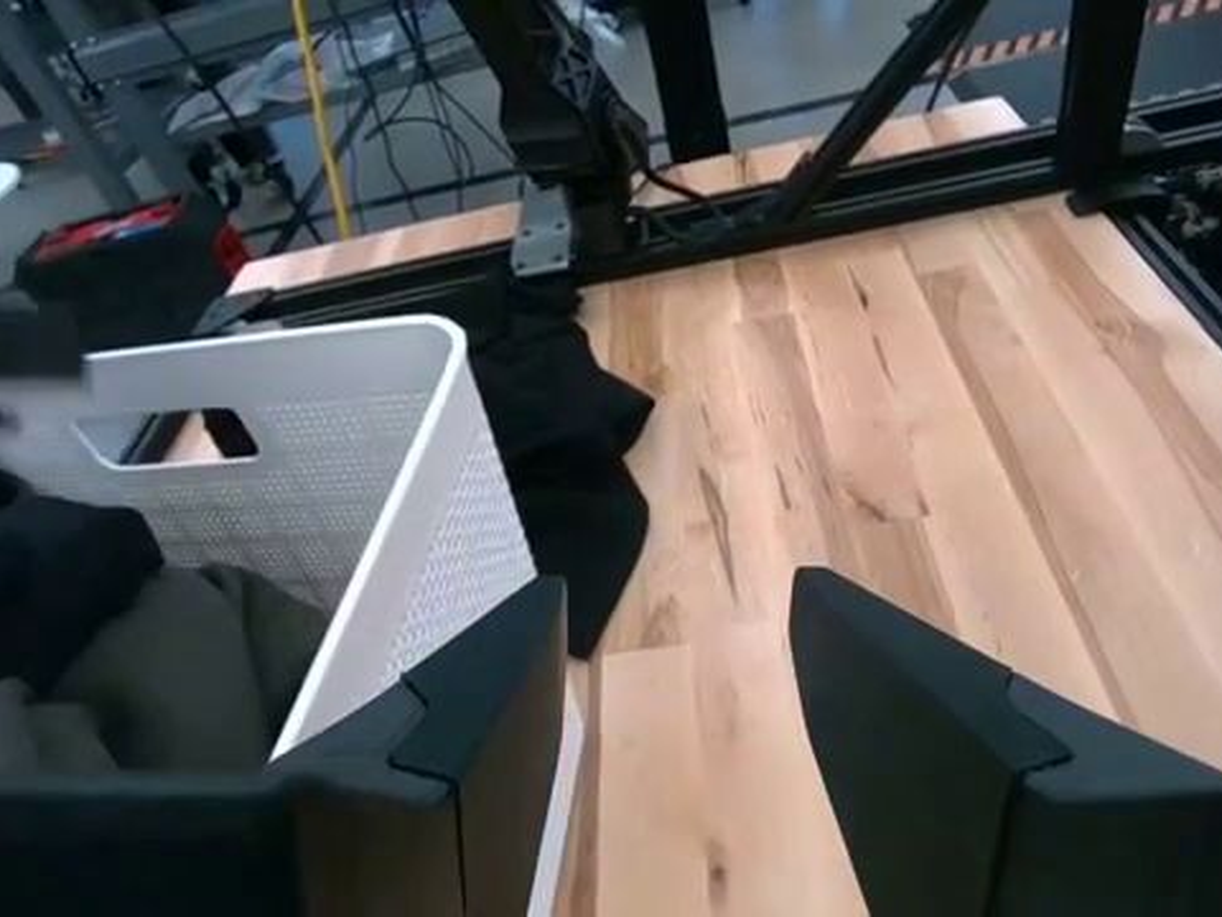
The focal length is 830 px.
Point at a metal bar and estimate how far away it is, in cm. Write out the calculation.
Pixel: (1108, 42)
Endpoints: (1062, 87), (1127, 96)
Span in the image = √((1127 - 1062)² + (96 - 87)²) = 66 px
Actual span ≈ 4.4 cm
Depth = focal length × actual span / span in the image = 830 × 4.4 / 66 = 55.3 cm
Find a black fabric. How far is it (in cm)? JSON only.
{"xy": [566, 411], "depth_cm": 49.6}
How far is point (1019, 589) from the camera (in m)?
0.409
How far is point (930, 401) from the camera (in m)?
0.511
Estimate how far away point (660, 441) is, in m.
0.542
